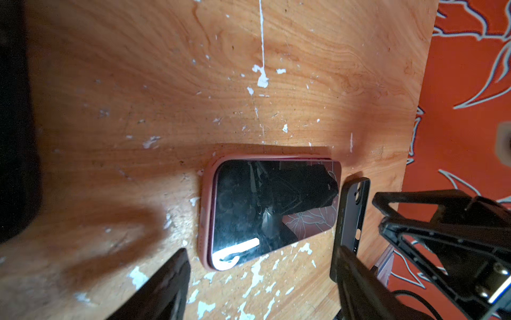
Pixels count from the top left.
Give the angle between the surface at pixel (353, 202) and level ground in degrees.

5

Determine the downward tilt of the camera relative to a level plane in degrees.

49

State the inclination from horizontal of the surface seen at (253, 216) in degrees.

4

